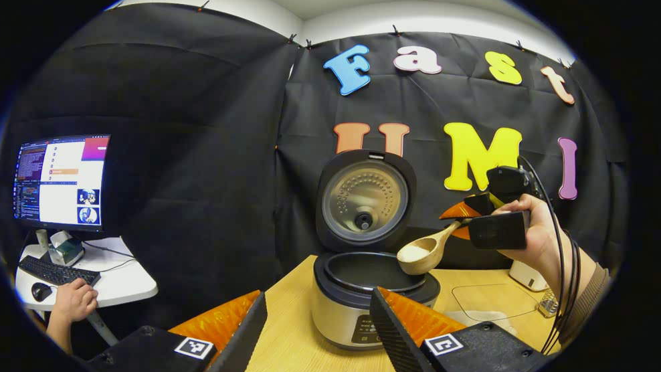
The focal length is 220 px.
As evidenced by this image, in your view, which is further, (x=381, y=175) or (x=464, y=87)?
(x=464, y=87)

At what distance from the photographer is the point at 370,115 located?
859 millimetres

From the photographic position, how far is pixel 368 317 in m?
0.234

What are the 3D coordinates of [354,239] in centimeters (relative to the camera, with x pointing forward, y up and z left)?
(44.7, -13.1, -5.4)

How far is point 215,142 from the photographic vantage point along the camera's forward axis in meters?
0.746

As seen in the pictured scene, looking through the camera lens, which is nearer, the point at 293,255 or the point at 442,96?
the point at 442,96

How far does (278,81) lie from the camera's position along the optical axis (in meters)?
0.955

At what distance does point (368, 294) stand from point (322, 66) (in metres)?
1.161

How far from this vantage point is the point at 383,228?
463 millimetres

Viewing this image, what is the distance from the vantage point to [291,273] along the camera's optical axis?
23.16 inches

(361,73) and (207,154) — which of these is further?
(361,73)

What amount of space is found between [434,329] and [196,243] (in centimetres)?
85.1

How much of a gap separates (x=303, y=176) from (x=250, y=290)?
64.0 centimetres

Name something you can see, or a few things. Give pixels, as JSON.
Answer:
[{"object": "wooden spoon", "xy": [425, 253]}, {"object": "monitor", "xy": [60, 182]}, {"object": "rice cooker", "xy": [371, 293]}, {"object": "wire chopstick holder", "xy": [548, 303]}]

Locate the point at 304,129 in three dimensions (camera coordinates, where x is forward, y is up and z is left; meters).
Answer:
(0.931, 0.294, 0.114)

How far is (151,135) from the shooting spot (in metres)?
0.542

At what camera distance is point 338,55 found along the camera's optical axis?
0.931 m

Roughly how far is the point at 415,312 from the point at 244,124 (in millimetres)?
936
